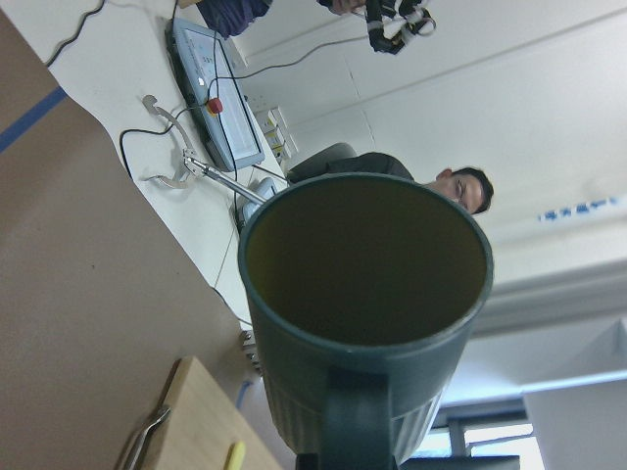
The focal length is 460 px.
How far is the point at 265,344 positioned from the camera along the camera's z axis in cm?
14.0

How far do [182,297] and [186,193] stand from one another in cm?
30.1

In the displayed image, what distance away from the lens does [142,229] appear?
47.3 centimetres

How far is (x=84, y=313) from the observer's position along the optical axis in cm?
37.7

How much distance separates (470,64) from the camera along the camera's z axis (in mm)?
2154

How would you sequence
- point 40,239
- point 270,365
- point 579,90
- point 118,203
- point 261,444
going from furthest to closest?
point 579,90 > point 261,444 > point 118,203 > point 40,239 > point 270,365

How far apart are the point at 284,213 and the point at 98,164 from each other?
0.33m

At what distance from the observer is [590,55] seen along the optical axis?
6.757ft

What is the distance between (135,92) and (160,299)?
0.39 m

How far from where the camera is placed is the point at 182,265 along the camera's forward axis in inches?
20.71

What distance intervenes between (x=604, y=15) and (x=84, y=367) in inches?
94.35

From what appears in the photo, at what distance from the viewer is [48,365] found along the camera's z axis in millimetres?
335

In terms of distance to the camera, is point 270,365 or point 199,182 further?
point 199,182

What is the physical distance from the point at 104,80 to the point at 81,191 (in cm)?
30.5

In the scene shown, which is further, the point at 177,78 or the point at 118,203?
the point at 177,78

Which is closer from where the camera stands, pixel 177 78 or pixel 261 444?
pixel 261 444

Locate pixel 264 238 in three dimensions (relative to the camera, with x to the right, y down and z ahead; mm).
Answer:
(-18, 0, 167)

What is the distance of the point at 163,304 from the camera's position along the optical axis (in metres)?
0.48

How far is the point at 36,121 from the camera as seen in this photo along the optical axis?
1.233 ft

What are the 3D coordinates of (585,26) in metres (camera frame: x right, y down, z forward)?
(1.193, -0.928, 1.992)

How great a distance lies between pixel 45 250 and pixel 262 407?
385 millimetres

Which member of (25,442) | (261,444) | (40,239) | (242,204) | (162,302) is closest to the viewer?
(25,442)

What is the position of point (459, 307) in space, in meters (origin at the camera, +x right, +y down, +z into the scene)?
(0.052, 0.025, 0.162)
